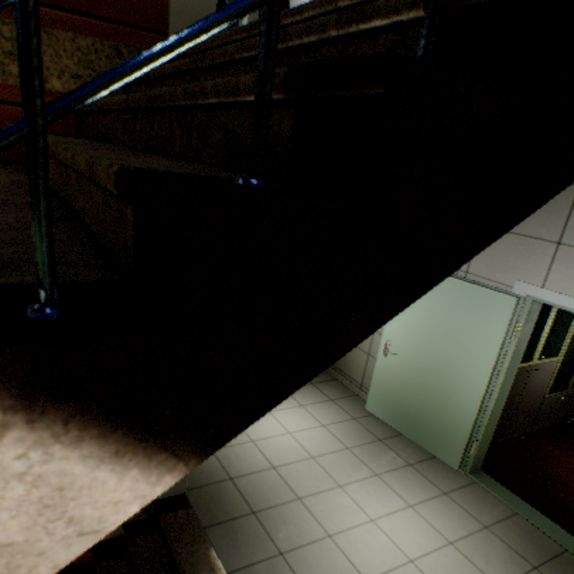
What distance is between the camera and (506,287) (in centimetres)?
460

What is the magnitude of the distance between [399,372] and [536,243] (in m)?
2.05

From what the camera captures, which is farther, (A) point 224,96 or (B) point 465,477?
(B) point 465,477

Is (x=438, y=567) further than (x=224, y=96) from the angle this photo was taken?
Yes

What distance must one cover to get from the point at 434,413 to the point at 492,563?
5.56 ft

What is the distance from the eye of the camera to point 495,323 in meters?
4.57

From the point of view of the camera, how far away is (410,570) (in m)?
3.51

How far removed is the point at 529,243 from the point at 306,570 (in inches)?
139

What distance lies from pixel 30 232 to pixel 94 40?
223cm

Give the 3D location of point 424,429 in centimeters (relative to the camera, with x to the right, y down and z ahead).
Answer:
(162, 171, 524)

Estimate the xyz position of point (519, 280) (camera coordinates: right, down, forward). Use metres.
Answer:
(2.22, -0.02, 4.50)

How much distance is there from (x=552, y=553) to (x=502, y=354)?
6.14 ft

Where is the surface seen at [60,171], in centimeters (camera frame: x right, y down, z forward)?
(-73, -36, 149)

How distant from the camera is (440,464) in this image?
5040 mm

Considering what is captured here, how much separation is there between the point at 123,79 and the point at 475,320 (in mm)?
4733

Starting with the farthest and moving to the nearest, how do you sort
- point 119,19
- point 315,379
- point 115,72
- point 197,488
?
point 315,379 → point 197,488 → point 119,19 → point 115,72

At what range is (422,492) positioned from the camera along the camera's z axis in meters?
4.50

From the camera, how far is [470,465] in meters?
4.89

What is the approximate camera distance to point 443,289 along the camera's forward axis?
5032 millimetres

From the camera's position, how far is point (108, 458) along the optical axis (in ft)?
1.83

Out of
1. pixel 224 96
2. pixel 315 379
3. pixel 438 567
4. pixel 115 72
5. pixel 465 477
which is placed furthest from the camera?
pixel 315 379

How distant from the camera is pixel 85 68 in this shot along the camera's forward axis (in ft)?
9.04

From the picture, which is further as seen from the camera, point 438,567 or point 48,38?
point 438,567
